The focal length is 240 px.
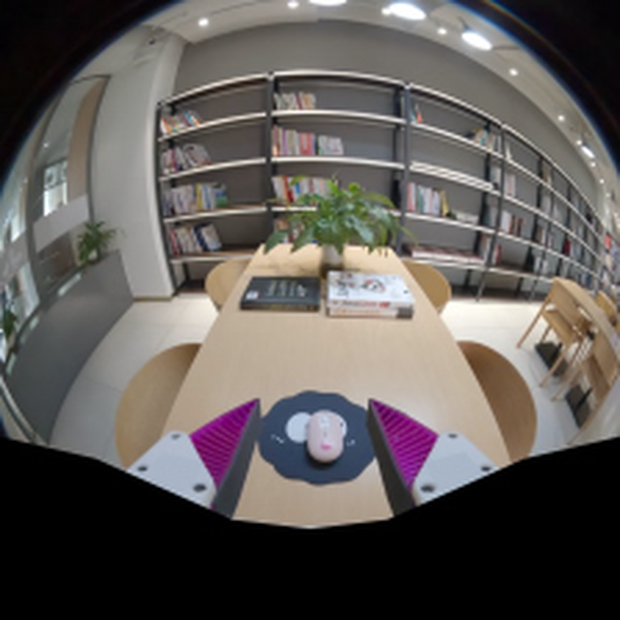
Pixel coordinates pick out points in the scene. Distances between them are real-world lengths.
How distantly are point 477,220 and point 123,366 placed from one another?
359.0 centimetres

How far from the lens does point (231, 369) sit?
536 millimetres

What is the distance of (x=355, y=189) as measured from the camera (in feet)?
2.647

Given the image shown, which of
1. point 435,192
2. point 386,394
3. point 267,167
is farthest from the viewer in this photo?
point 435,192

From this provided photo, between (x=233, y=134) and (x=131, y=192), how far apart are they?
115.7 cm

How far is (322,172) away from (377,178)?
51.7 cm

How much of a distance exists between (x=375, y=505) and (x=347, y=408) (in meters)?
0.209

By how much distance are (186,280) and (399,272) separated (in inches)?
98.59

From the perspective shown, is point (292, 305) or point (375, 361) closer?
point (375, 361)

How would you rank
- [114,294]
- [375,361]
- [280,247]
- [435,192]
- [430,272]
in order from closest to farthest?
1. [375,361]
2. [430,272]
3. [280,247]
4. [435,192]
5. [114,294]

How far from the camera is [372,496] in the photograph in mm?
292

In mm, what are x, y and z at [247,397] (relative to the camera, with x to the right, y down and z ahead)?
(-131, 183, 471)

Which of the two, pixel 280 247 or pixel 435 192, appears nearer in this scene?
pixel 280 247

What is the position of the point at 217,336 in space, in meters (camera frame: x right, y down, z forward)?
(-0.259, 0.075, 0.636)

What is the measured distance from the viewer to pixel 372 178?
1964 mm

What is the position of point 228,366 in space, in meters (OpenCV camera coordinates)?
(-0.195, 0.136, 0.541)

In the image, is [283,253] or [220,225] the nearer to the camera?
[283,253]

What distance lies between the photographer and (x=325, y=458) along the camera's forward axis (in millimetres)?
337

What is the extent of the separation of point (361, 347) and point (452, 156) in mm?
2350

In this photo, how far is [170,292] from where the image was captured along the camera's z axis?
7.678ft

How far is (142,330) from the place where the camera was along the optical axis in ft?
6.334

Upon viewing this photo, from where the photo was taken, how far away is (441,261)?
6.827ft

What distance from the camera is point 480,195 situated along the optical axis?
74.86 inches
